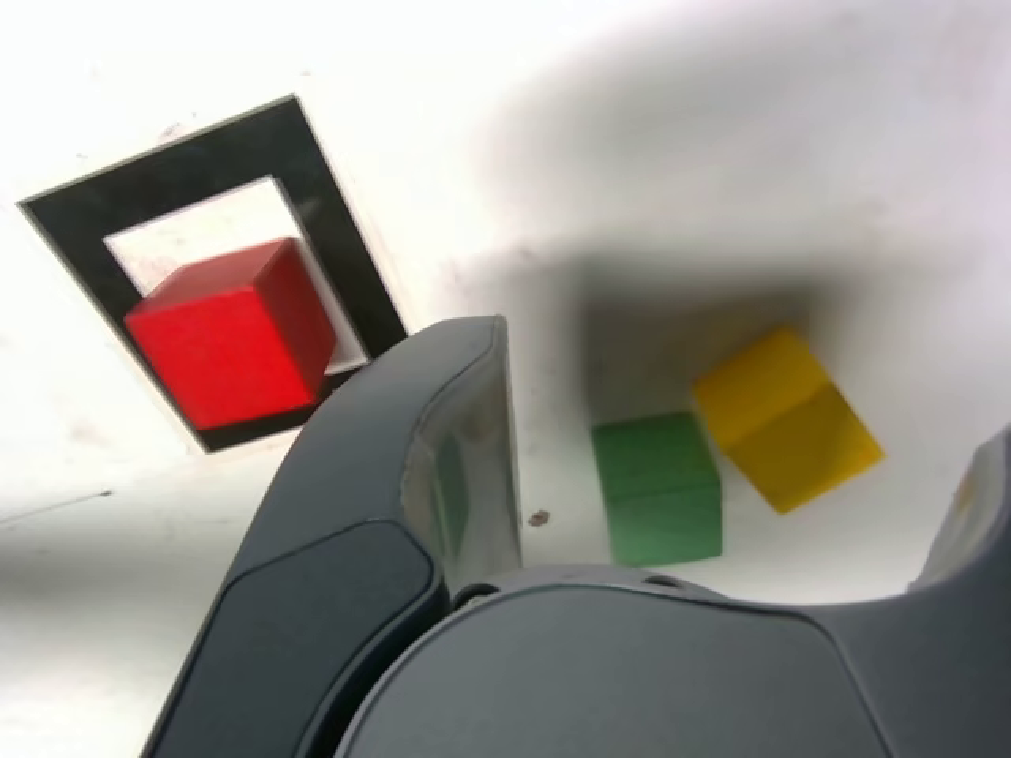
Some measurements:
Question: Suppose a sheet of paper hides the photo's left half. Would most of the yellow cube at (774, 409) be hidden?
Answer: no

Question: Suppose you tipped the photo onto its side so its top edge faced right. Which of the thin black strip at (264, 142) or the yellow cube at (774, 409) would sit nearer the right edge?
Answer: the thin black strip

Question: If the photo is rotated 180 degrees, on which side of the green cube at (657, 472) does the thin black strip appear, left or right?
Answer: right

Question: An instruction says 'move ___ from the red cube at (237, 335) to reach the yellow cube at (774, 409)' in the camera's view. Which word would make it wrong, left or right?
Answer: left

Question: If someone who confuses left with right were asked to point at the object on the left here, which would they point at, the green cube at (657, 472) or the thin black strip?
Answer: the green cube

